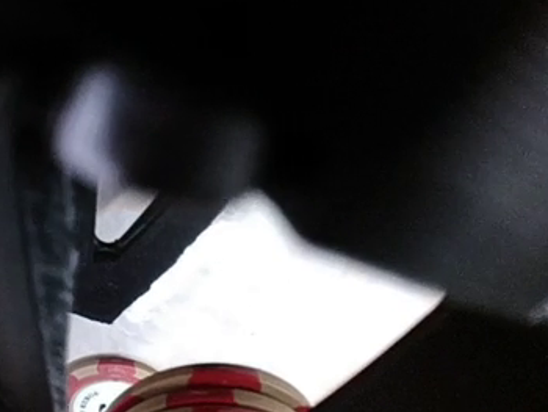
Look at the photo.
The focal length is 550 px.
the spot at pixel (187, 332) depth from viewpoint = 15 cm.
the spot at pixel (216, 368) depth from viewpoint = 8 cm.
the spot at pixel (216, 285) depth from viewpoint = 15 cm.
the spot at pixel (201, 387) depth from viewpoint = 8 cm.
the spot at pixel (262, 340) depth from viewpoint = 16 cm.
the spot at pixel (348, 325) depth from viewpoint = 16 cm.
